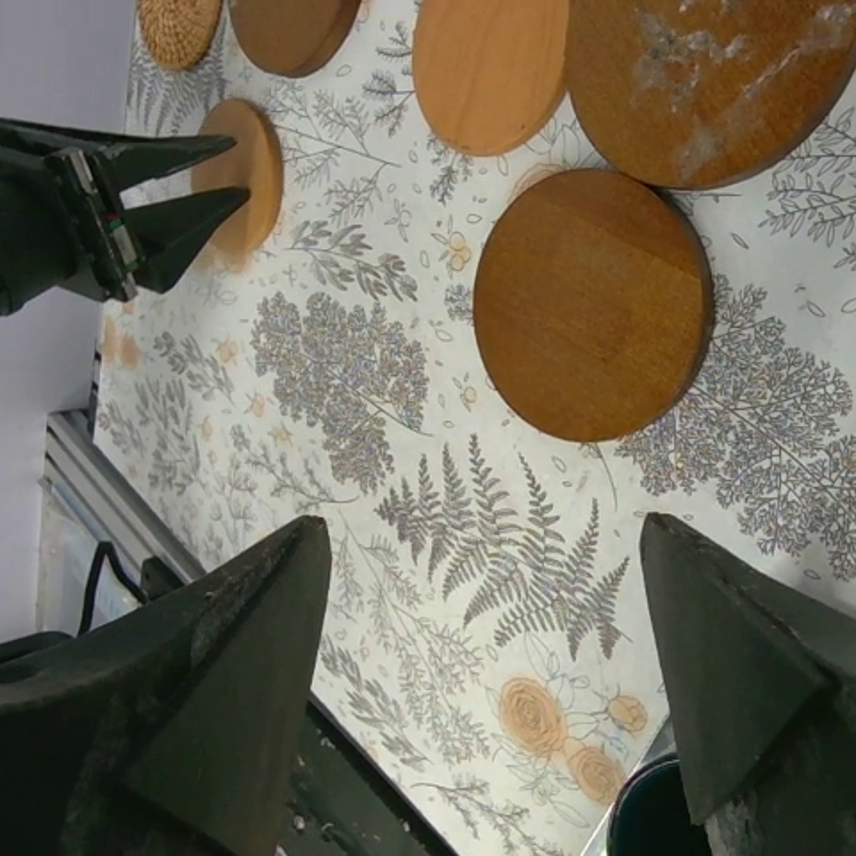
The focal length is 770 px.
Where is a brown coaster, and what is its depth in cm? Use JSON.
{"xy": [594, 277], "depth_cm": 30.4}
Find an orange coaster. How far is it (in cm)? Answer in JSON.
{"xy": [489, 43], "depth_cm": 32.5}
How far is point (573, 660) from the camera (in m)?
0.354
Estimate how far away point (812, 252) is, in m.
0.261
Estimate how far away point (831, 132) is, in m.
0.252
